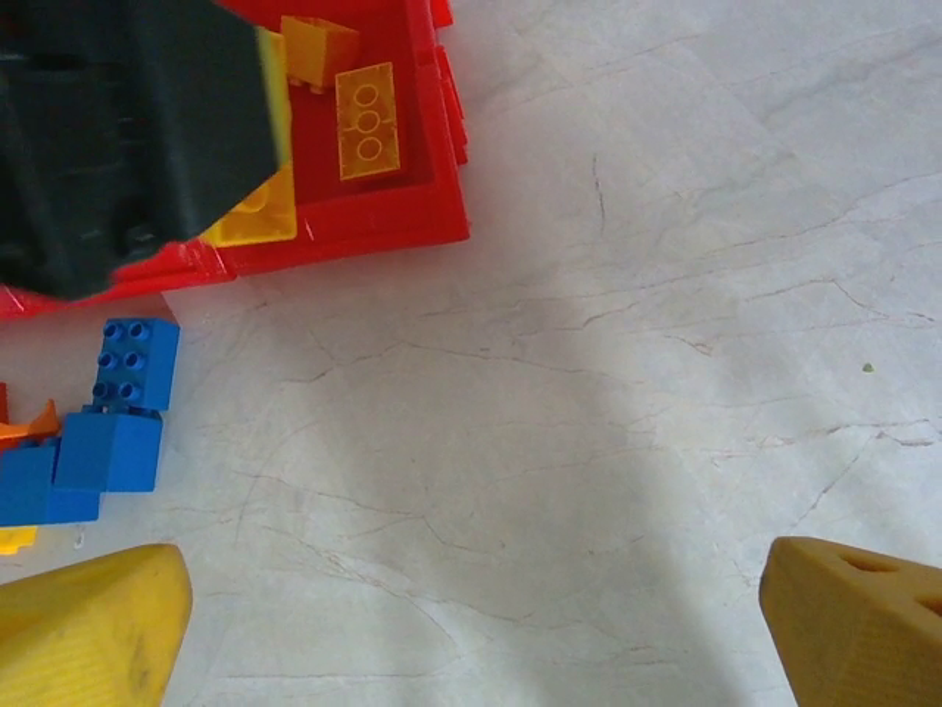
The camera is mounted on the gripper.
<question>To move the view from the blue brick @ (31, 501) over to the orange lego @ (368, 125), should the frame pan right or left?</question>
<answer>Right</answer>
<question>Coming at the orange lego @ (368, 125) from the same side as the blue block @ (139, 349): is that the right or left in the camera image?</question>
<answer>Left</answer>
<question>To drag a selection box from the center of the orange lego @ (368, 125) to the center of the blue block @ (139, 349) in top-origin pixel coordinates, would the y displacement be negative or positive?</question>
<answer>Positive</answer>
<question>To tow the blue block @ (139, 349) toward the nearer side edge of the picture, do you pull it left?</question>
<answer>Yes</answer>
